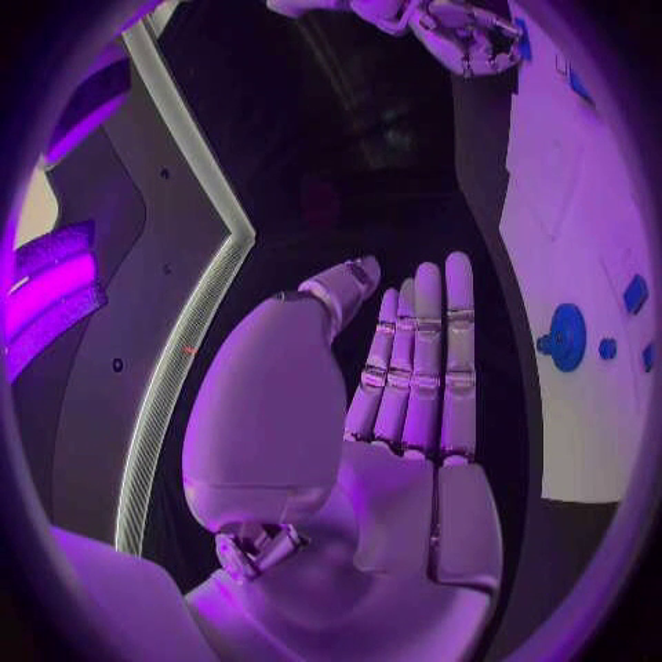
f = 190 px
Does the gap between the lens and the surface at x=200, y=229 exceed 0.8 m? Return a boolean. True
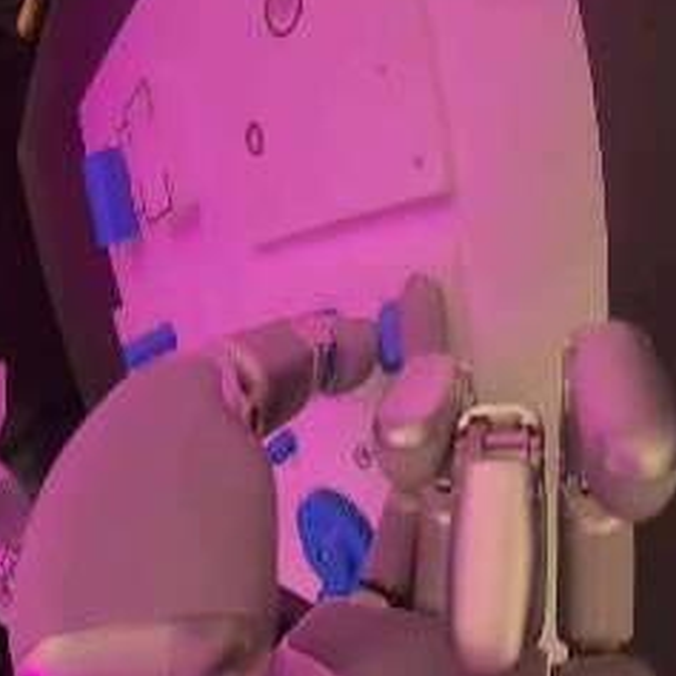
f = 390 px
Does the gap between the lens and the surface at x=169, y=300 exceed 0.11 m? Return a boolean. True
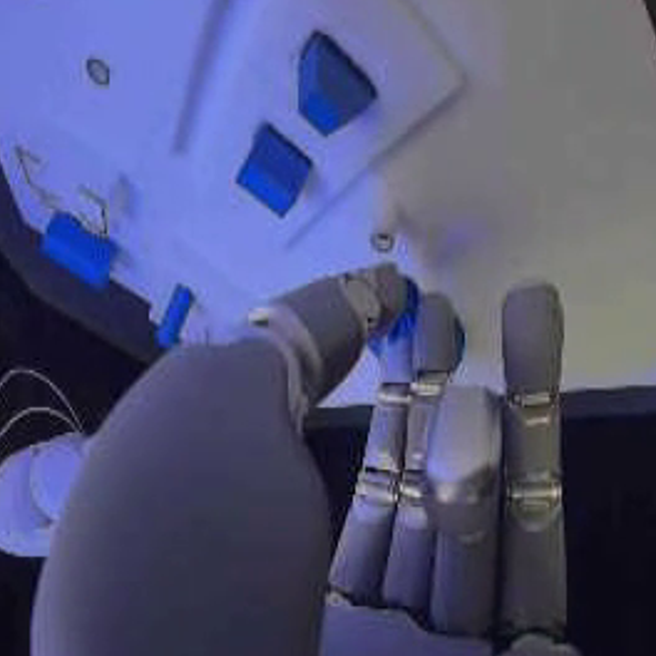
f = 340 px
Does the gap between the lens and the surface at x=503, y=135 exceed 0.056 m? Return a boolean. True
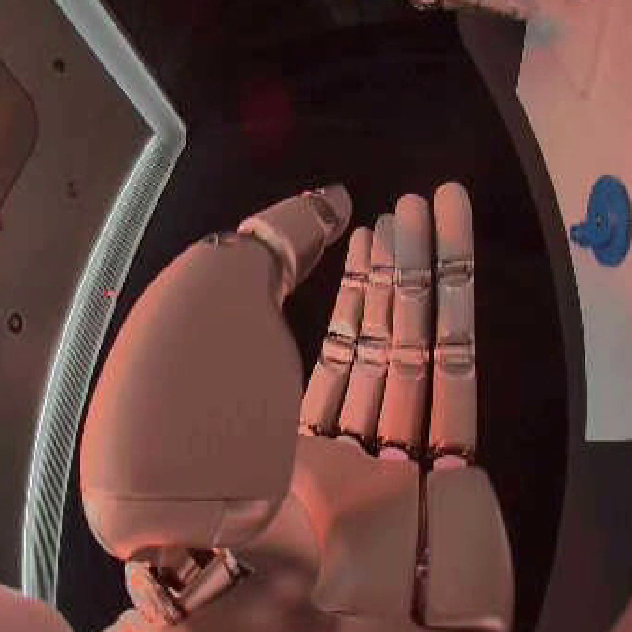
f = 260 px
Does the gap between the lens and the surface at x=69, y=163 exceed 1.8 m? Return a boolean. False
